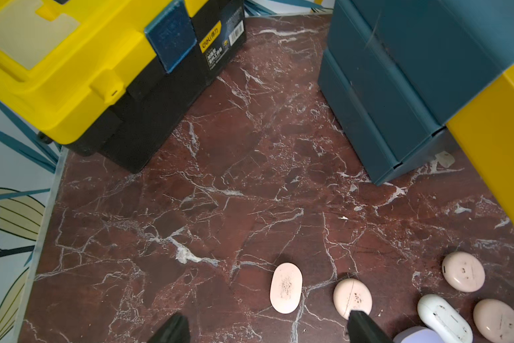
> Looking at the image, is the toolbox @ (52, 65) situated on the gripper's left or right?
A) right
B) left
B) left
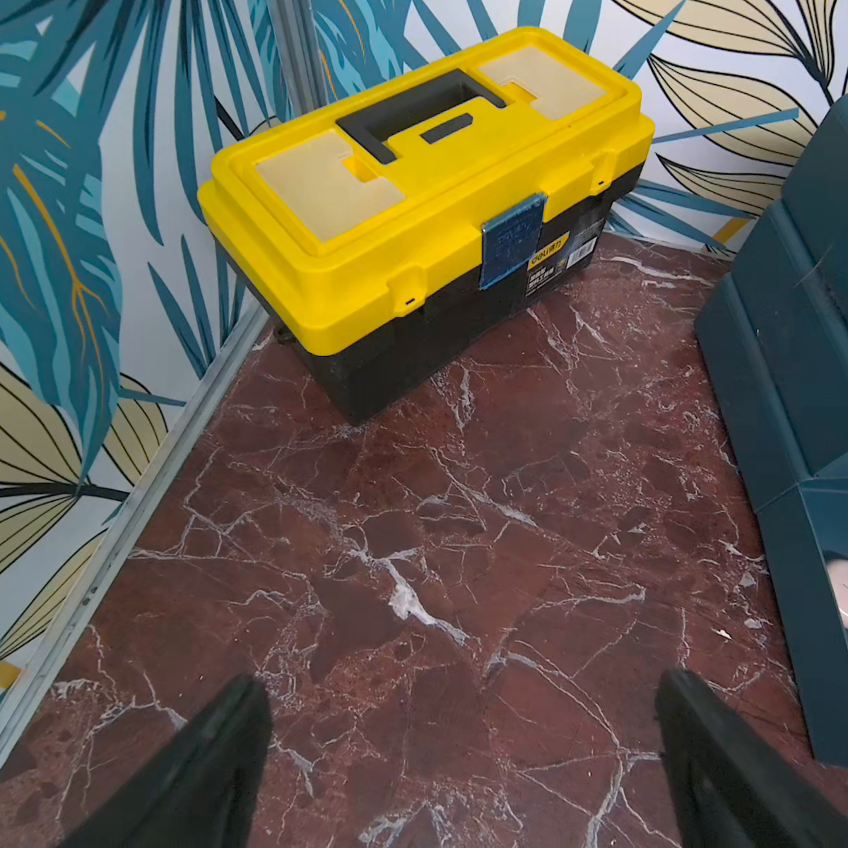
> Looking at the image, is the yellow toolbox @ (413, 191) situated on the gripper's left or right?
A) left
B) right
A) left
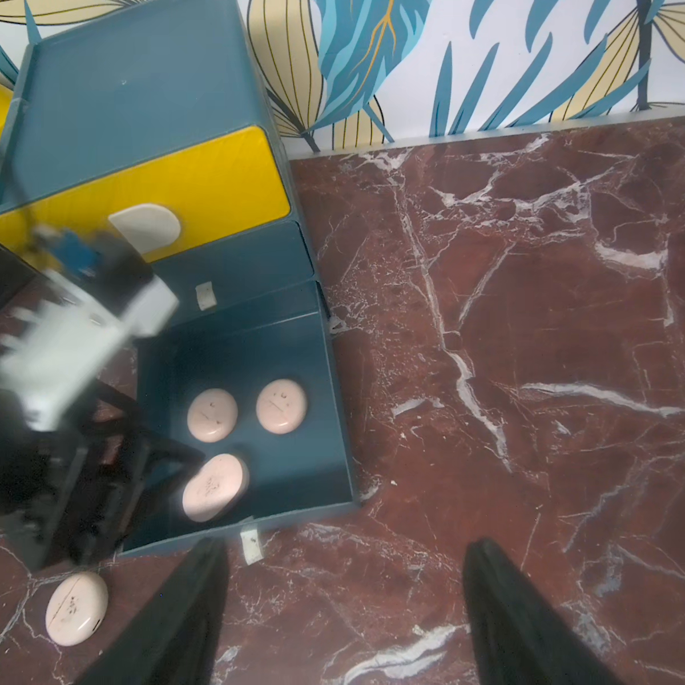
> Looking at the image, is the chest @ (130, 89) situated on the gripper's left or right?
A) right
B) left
B) left
